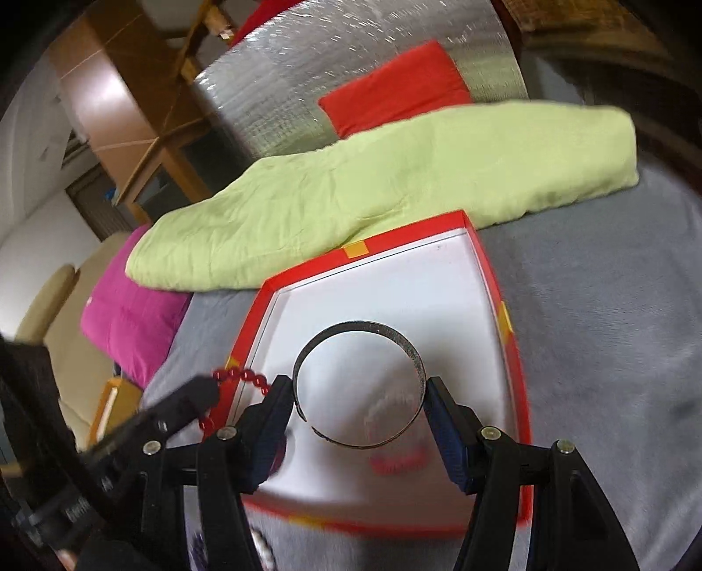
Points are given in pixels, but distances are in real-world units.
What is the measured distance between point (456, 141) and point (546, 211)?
14.0 centimetres

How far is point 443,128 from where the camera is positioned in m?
0.291

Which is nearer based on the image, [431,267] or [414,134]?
[431,267]

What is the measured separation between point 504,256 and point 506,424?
15.7 cm

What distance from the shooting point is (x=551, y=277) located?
0.606 ft

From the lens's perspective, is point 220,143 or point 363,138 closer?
point 363,138

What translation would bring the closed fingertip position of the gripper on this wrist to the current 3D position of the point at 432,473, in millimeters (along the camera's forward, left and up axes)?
(9, -46, -63)

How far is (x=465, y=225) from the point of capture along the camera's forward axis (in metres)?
0.251

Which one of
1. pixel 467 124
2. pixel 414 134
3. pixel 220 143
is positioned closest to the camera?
pixel 467 124

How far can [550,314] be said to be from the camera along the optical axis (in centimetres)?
16.7

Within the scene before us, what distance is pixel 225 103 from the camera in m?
0.646

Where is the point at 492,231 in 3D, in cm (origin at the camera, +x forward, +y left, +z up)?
(25.3, -14.6, 8.4)

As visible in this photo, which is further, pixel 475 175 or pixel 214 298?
pixel 214 298

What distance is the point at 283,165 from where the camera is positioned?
52.3cm

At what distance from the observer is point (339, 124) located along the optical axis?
664mm

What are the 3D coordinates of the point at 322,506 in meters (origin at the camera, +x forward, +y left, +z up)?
(0.150, 0.023, -0.137)

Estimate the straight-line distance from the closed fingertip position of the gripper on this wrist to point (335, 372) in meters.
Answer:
0.096

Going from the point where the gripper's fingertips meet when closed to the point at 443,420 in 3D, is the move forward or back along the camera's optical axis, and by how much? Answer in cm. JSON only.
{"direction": "back", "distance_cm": 4.1}

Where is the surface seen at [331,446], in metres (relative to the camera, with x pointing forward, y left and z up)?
(0.181, 0.018, -0.100)

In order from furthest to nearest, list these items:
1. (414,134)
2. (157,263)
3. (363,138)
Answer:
(363,138) > (157,263) > (414,134)

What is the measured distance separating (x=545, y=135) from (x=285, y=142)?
0.839 metres

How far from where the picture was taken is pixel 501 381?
0.154m

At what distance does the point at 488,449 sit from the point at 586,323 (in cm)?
15.7

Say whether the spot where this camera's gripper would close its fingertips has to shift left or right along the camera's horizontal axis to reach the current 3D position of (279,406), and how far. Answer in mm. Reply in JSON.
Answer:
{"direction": "left", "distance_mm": 30}

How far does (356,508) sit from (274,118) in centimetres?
99.5

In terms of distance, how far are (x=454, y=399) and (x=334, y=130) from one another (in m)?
0.854

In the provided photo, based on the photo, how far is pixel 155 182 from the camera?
70.1 centimetres
